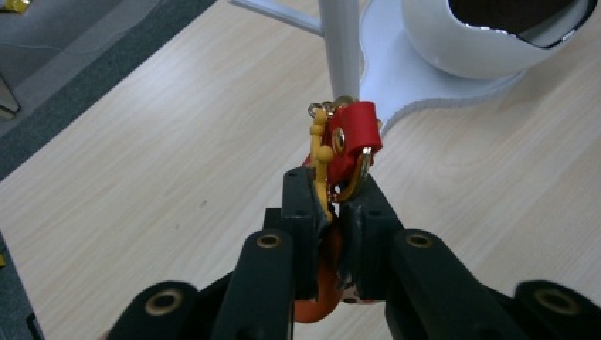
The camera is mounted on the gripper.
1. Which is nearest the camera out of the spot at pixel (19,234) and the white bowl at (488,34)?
The white bowl at (488,34).
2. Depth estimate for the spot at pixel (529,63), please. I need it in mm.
About 225 millimetres.
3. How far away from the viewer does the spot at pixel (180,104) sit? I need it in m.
About 0.345 metres.
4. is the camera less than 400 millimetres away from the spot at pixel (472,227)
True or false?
True.
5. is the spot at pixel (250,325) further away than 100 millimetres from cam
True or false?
False.
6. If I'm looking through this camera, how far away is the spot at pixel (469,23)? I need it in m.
About 0.221 metres.
